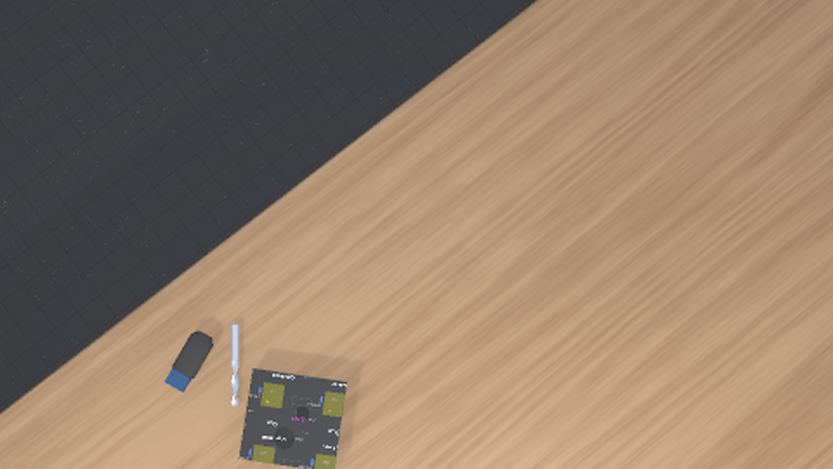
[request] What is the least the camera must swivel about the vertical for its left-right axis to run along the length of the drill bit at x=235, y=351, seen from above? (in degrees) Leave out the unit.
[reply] 89
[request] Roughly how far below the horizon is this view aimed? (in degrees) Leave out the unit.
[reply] 80
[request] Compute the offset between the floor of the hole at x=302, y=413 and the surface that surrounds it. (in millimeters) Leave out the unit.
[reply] 8
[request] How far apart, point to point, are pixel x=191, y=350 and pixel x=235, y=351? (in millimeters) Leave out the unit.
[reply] 40
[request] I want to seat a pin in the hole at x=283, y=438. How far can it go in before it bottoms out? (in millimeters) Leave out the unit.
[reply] 9
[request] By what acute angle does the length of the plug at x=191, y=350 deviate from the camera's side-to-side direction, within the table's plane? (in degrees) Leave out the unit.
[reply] 61
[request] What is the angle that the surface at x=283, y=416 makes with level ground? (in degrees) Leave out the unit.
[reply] 0
